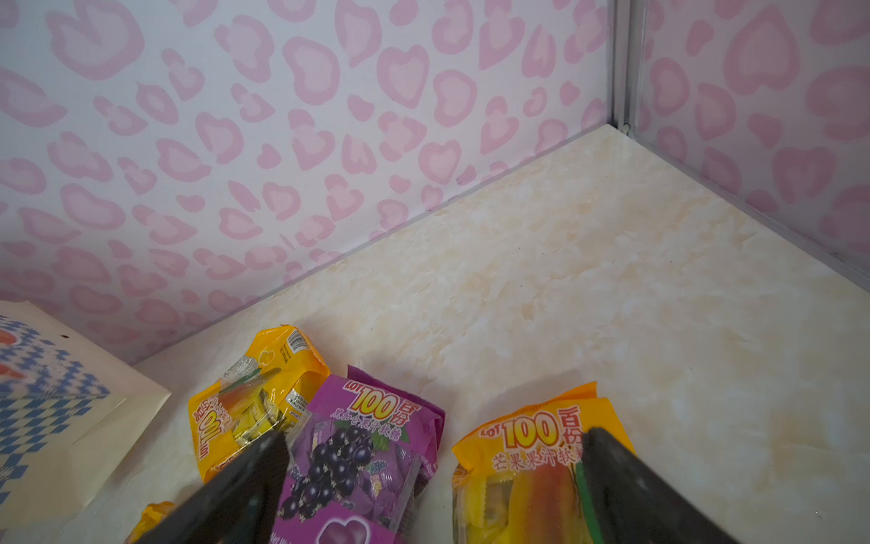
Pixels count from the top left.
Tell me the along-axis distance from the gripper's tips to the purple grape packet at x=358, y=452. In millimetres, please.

102 millimetres along the approach axis.

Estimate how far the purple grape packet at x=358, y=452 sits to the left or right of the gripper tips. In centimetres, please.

Just about 5.9 centimetres to the left.

